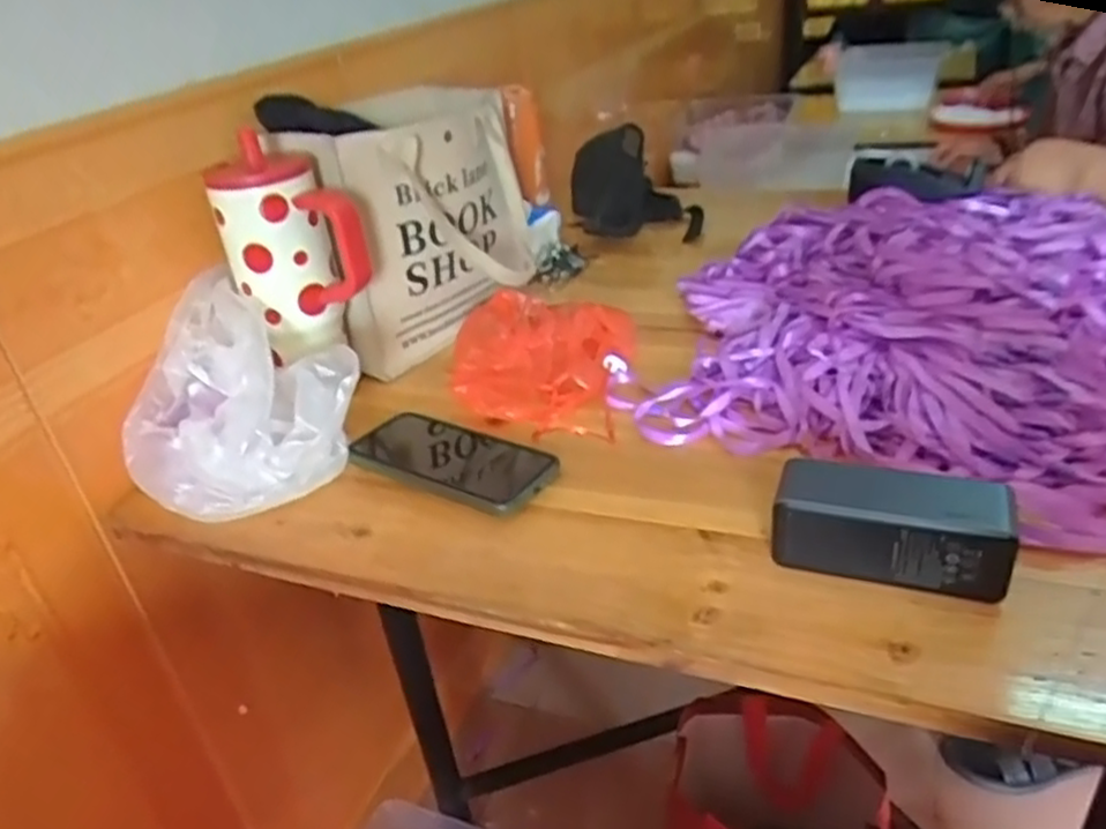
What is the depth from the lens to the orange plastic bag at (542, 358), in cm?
73.2
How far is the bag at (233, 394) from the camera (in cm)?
63.6
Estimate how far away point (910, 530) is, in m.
0.452
